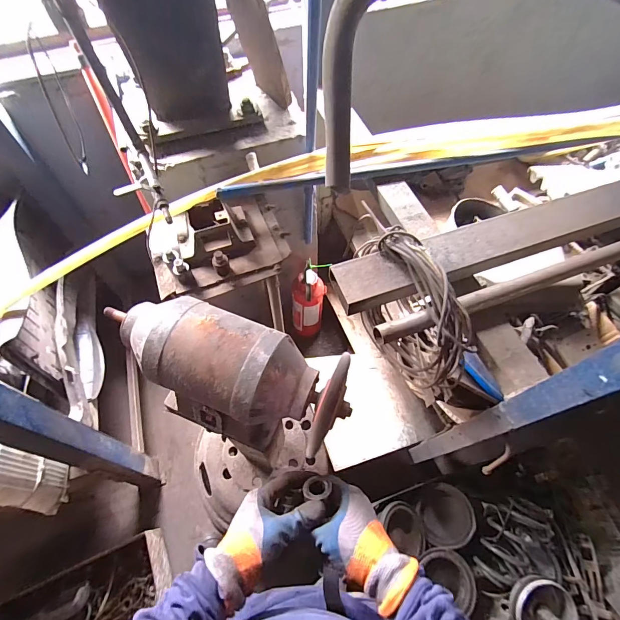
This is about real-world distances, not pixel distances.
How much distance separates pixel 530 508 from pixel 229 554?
120.6cm

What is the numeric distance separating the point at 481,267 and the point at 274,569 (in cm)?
102.2

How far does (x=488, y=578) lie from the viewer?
114.9cm

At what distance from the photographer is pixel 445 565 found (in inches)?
44.98

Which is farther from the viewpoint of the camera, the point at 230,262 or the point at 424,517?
the point at 424,517

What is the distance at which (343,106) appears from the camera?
45.3 cm

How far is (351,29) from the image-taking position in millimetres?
399

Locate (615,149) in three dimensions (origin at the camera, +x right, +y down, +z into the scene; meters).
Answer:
(1.463, -0.766, 1.678)

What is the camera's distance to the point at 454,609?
0.352 m

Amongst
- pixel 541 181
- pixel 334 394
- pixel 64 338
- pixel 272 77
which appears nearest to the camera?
pixel 334 394

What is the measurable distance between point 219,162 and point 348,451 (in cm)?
97.9

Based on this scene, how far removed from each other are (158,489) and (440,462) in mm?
1104

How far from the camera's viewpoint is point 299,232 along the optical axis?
127.2cm

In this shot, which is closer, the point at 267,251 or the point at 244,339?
the point at 244,339

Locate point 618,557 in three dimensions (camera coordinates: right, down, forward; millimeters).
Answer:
(1033, 830, 1175)

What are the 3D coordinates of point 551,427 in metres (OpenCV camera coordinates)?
(0.949, 0.463, 1.377)

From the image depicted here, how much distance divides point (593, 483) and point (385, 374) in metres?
0.828

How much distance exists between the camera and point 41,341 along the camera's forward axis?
1088 millimetres

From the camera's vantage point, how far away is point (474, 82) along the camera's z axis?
153.5 centimetres

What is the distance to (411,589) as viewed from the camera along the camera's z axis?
37.2 centimetres

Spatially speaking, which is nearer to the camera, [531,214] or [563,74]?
[531,214]

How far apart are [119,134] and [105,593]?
142.7 cm

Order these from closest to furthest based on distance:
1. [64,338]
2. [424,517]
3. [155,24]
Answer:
[155,24] < [64,338] < [424,517]
